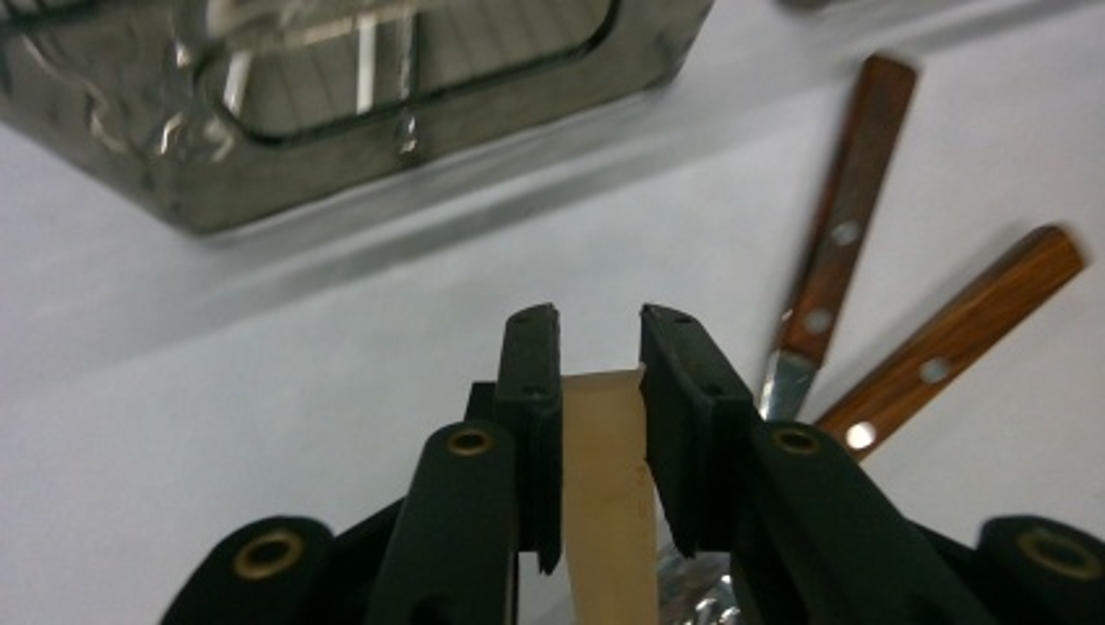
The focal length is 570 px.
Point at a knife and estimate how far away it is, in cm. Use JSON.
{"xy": [887, 76], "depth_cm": 16.4}
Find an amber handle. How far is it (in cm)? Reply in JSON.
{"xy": [1041, 264], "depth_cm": 15.4}
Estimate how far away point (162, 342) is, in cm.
14.3
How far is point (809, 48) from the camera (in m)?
0.176
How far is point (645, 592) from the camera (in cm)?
8.6
